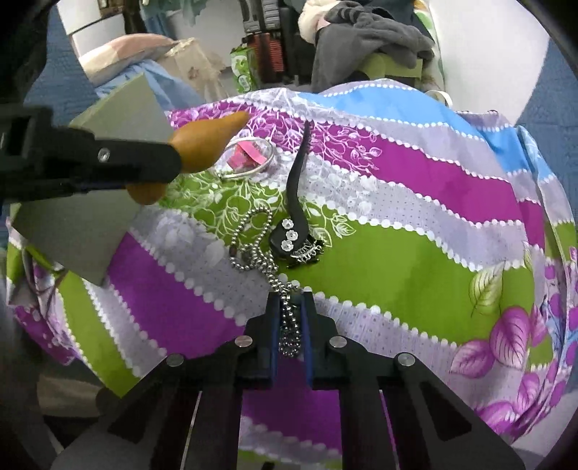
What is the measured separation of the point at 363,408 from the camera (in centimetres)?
4.5

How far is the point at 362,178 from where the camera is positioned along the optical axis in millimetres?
178

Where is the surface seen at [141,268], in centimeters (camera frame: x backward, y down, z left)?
(-14.4, 2.1, 11.2)

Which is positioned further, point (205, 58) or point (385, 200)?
point (205, 58)

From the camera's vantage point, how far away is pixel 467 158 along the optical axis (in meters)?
0.169

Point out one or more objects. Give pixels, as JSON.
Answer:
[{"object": "bead chain", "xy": [257, 251]}]

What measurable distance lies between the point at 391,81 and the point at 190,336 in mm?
369

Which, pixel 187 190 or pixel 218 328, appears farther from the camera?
pixel 187 190

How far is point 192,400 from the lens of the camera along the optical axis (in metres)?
0.058

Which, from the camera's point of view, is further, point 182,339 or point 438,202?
point 438,202

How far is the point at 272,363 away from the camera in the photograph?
70 mm

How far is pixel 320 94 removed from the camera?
0.276 meters

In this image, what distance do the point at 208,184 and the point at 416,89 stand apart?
0.285 meters

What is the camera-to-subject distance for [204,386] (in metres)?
0.053

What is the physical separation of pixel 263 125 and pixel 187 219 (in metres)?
0.135

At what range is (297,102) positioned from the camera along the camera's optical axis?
0.226 metres

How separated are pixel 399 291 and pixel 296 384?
0.267 ft

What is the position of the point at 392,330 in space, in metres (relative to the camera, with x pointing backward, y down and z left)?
(-0.110, 0.052, -0.061)
